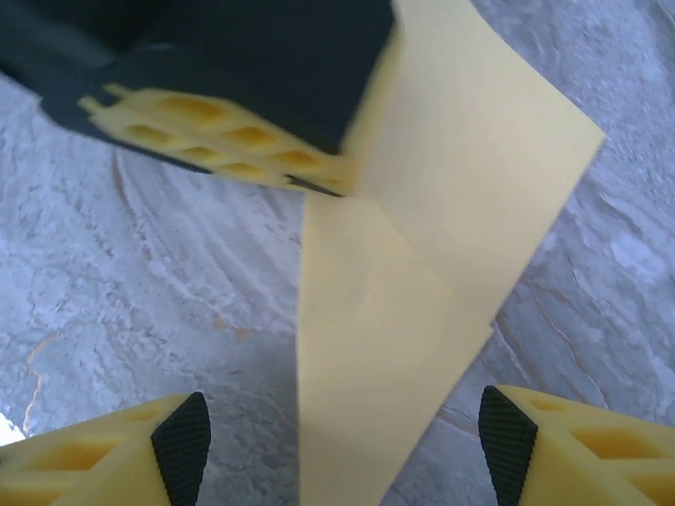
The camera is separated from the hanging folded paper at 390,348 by 5.2 in.
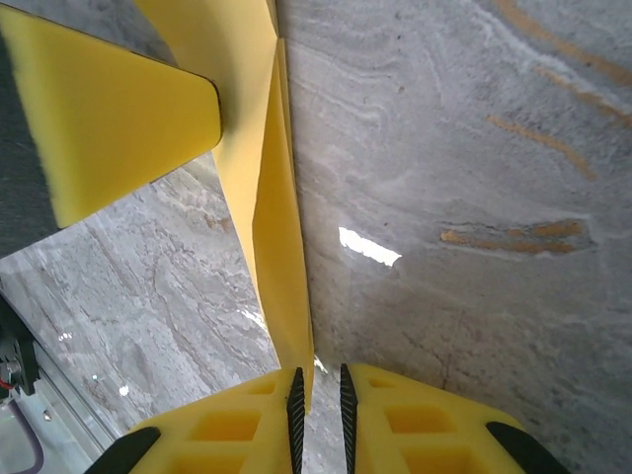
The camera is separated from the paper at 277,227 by 3.7 in.
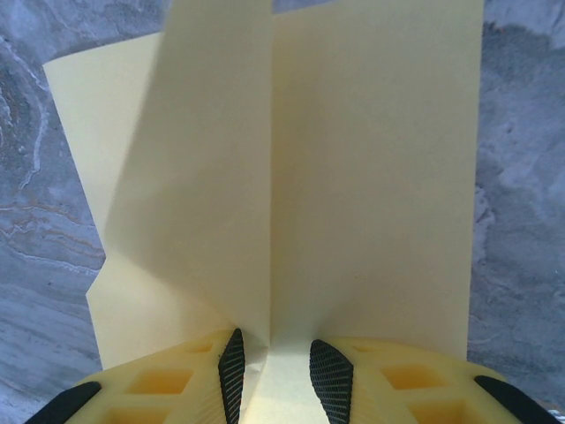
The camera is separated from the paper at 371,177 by 2.8 in.
